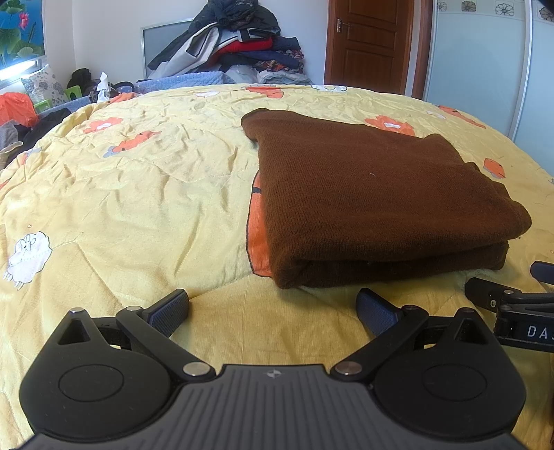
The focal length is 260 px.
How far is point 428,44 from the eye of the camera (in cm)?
107.0

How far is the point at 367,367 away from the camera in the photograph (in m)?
0.061

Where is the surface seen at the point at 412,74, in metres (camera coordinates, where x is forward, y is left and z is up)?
(2.021, -1.395, 1.602)

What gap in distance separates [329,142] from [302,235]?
14.6 cm

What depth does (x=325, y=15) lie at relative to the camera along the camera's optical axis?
1.798 metres

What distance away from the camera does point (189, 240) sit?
7.43 inches

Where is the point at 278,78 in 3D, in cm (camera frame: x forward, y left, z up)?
(185.7, -2.5, 124.9)

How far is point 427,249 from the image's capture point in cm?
13.6

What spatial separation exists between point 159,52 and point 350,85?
1905mm

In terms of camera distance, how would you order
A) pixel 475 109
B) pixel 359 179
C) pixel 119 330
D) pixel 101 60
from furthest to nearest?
pixel 101 60 > pixel 475 109 > pixel 359 179 > pixel 119 330

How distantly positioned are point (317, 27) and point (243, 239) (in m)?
2.604

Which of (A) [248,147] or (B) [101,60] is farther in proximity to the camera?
(B) [101,60]

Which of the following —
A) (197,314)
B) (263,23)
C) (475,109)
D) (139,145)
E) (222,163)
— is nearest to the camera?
(197,314)

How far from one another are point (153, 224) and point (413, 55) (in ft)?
9.523

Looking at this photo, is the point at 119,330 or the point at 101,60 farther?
the point at 101,60

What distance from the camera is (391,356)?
6.6cm

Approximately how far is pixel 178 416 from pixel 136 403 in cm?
1.1

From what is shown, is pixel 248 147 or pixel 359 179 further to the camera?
pixel 248 147

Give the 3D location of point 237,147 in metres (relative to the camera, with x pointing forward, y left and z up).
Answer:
(0.313, 0.047, 0.105)

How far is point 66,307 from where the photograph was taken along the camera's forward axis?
131 mm

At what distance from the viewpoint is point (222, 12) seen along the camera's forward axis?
56.14 inches

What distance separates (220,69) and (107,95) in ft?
4.427

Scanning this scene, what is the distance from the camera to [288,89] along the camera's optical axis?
2.011ft
